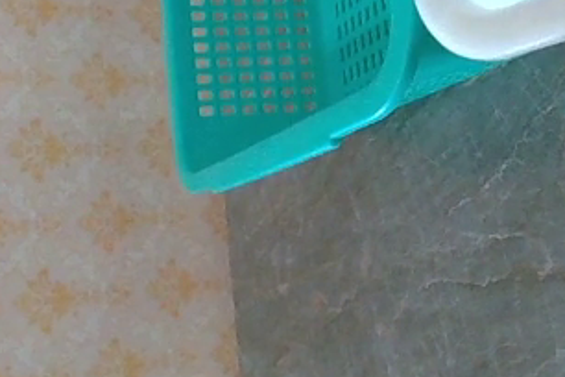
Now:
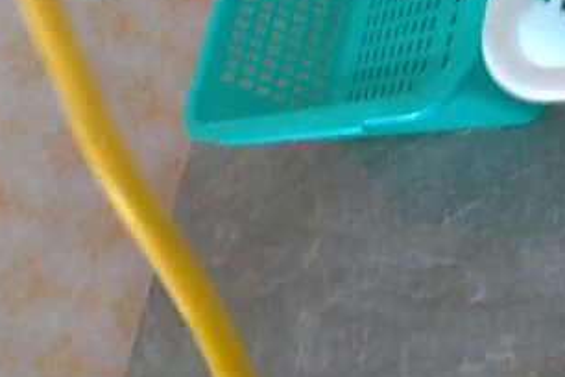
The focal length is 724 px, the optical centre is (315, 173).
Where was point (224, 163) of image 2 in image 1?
[256, 184]
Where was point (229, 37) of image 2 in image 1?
[193, 68]
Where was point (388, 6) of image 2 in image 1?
out of view
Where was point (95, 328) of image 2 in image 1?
out of view
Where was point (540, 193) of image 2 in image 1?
out of view
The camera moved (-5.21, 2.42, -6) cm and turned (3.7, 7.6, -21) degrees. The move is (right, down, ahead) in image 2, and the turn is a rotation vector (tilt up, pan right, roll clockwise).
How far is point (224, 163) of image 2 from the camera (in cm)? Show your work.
In image 1: (256, 184)
Lens distortion: small
Corrected for the turn = (256, 184) rotated by (-3.7, -7.6, 21) degrees = (151, 190)
Disparity in x = 151 - 224 = -73 px
Pixels from centre = 151 - 315 = -164 px
Depth = (focal length * move right - pixels from centre * move ahead) / disparity = (724 * (-5.21) - (-164) * (-6)) / (-73) = (-3772.04 - 984) / (-73) = -4756.04 / (-73) = 65.2 cm
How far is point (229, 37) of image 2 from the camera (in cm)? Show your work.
In image 1: (193, 68)
Lens distortion: small
Corrected for the turn = (193, 68) rotated by (-3.7, -7.6, 21) degrees = (134, 57)
Disparity in x = 134 - 229 = -95 px
Pixels from centre = 134 - 315 = -181 px
Depth = (focal length * move right - pixels from centre * move ahead) / disparity = (724 * (-5.21) - (-181) * (-6)) / (-95) = (-3772.04 - 1086) / (-95) = -4858.04 / (-95) = 51.1 cm
